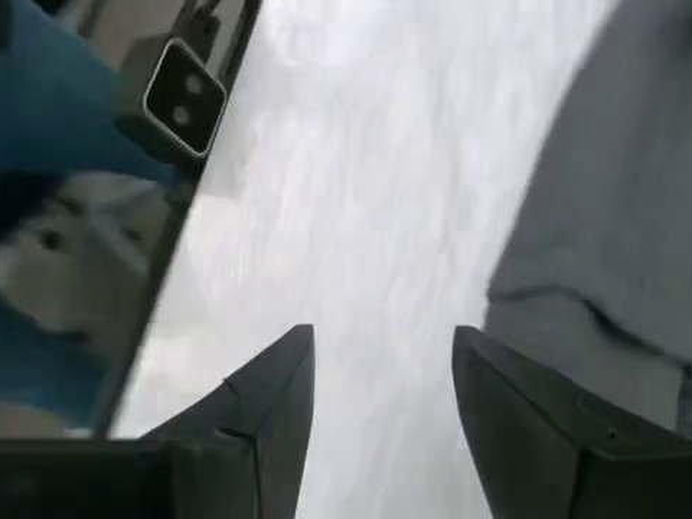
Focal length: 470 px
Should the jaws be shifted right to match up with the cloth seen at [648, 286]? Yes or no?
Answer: yes
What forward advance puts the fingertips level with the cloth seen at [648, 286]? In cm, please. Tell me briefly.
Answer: Close to 4.2 cm.
